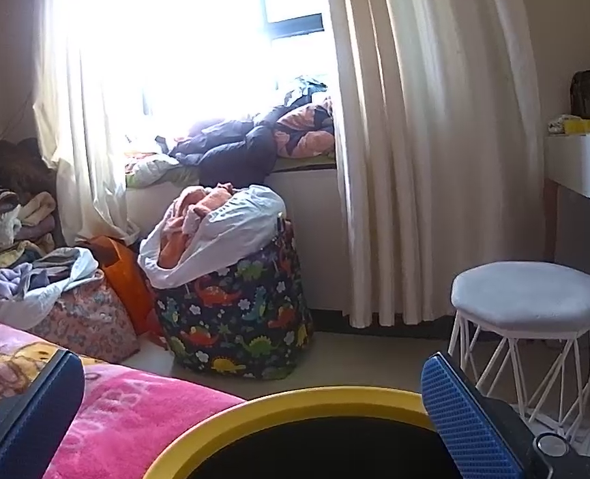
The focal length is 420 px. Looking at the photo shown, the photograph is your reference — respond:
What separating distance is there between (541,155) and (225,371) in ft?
4.052

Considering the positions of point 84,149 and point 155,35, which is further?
point 155,35

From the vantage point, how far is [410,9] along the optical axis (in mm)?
1164

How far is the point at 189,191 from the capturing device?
1.352 metres

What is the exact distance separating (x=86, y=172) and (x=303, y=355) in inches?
47.99

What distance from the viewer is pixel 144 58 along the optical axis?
2.356 meters

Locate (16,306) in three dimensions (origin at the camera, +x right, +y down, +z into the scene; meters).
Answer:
(-0.947, 0.232, 1.192)

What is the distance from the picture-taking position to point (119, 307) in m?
1.572

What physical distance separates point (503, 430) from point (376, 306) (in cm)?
135.7

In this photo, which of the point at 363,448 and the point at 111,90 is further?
the point at 111,90

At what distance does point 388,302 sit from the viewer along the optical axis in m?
1.362

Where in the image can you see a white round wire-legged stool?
(528,297)

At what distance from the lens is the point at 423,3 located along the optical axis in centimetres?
115.6

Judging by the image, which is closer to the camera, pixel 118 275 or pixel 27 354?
pixel 27 354

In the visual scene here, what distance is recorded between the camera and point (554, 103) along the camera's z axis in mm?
1115

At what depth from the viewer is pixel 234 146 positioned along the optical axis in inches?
61.12

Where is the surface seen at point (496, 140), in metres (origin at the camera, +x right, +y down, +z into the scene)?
(0.601, -0.288, 1.113)

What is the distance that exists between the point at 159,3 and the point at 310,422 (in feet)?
9.233
